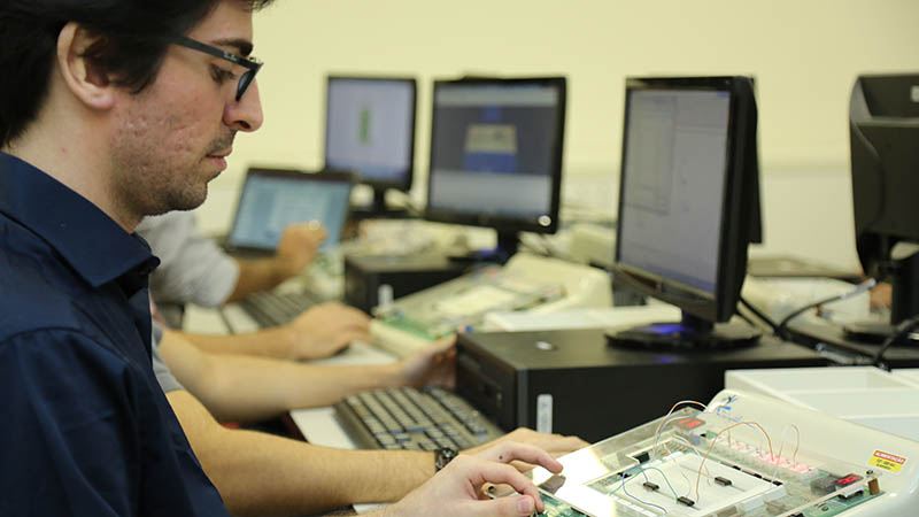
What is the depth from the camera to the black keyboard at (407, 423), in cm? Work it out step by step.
Opposite edges: (340, 422), (485, 417)
True size parallel to the image plane ≈ 23.3 cm
Apparent size = √((485 − 340)² + (422 − 417)²) = 145 px
Focal length ≈ 950 px
Depth = focal length × true size / apparent size = 950 × 23.3 / 145 = 152.7 cm
